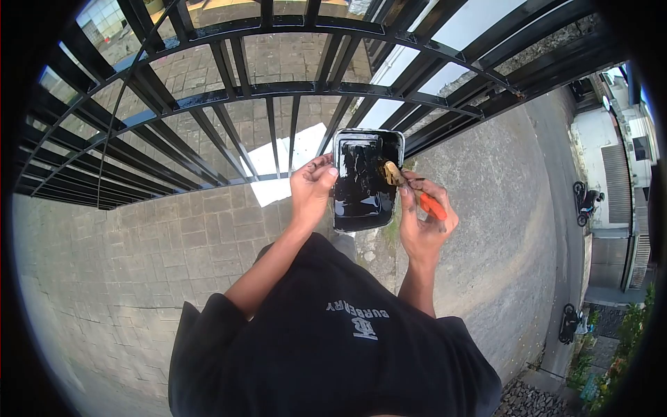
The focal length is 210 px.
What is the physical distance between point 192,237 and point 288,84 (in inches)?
52.61

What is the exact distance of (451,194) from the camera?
1898 mm

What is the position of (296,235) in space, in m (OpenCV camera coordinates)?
(-0.066, 0.035, 0.327)

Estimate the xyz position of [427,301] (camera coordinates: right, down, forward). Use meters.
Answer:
(0.159, 0.158, 0.335)

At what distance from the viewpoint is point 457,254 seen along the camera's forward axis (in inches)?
74.02

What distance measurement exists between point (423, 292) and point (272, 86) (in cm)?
52.4

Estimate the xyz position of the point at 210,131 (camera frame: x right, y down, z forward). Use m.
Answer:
(-0.378, -0.241, 0.513)

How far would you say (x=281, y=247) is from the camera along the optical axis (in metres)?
0.32

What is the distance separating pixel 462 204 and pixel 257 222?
75.58 inches

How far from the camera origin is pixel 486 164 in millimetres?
2131

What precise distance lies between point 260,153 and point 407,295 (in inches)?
52.67

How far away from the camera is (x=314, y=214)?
326 millimetres

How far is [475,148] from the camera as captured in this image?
2.08 metres

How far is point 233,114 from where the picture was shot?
1.34 m

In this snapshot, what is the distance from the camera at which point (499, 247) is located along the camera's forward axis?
215.2 centimetres

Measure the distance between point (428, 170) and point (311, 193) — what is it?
1.74m

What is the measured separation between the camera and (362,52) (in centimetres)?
162.5
